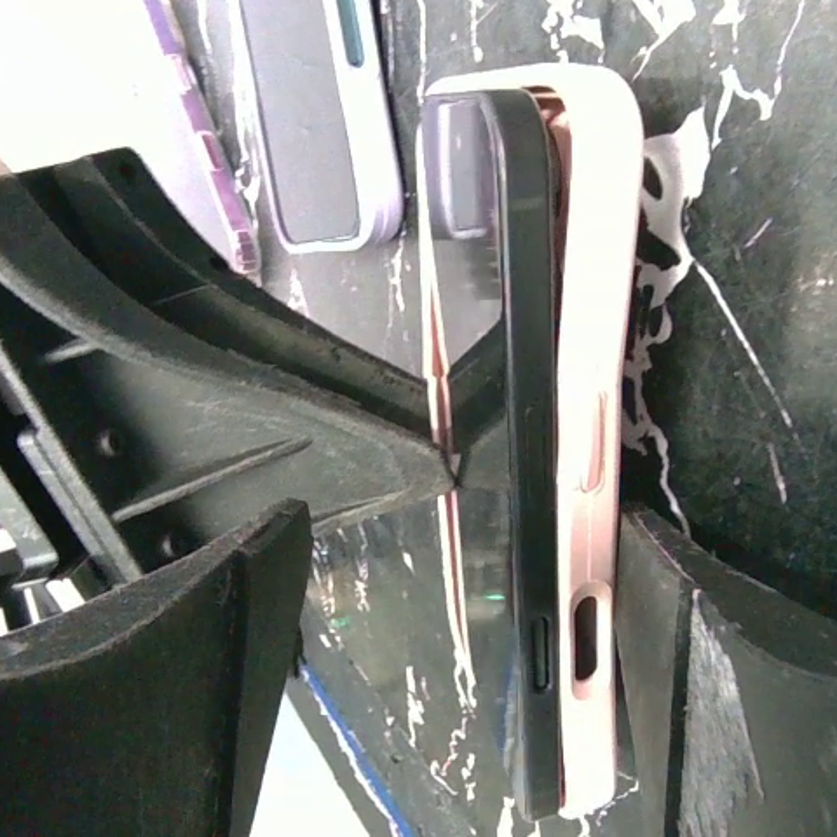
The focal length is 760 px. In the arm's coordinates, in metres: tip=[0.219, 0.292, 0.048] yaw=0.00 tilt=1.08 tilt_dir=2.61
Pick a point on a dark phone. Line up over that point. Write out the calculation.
Dark phone: at (517, 190)
Spot straight below the gripper: (585, 474)
Error right in the image ~ 0.020 m (as if seen from straight overhead; perspective puts the point's pixel left of the landing spot)
Error up in the image ~ 0.063 m
Image right, in the arm's axes = (cos(yaw), sin(yaw)) = (cos(0.00), sin(0.00)) = (1.000, 0.000)
Image up, in the arm's axes = (-sin(yaw), cos(yaw)) = (0.000, 1.000)
Move = error right * image right + error up * image up = 0.020 * (1.000, 0.000) + 0.063 * (0.000, 1.000) = (0.020, 0.063) m
New position = tip + move = (0.219, 0.292) + (0.020, 0.063) = (0.239, 0.355) m
Length of the move = sqrt(0.020**2 + 0.063**2) = 0.066 m
Lined up before the move (within 0.02 m)? 0.066 >= 0.02, so no
